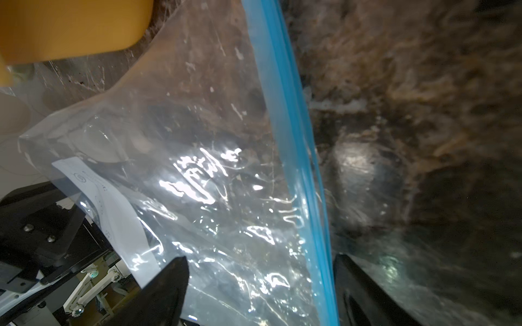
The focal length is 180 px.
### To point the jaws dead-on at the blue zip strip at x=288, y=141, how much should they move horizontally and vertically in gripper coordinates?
It's 13 mm to the right and 55 mm up.

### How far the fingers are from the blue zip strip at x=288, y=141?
Something like 62 mm.

